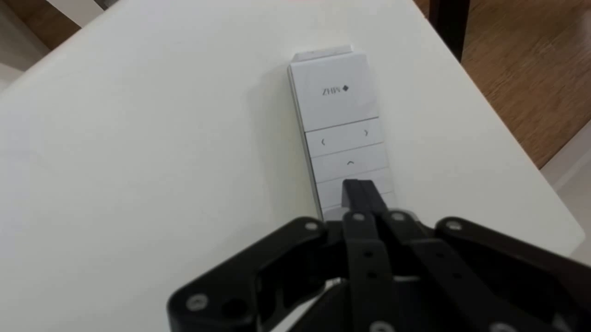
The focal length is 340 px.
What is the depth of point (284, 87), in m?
0.189
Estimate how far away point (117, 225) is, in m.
0.179
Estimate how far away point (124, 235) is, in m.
0.180
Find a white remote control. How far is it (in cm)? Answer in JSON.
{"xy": [333, 91], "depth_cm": 17.8}
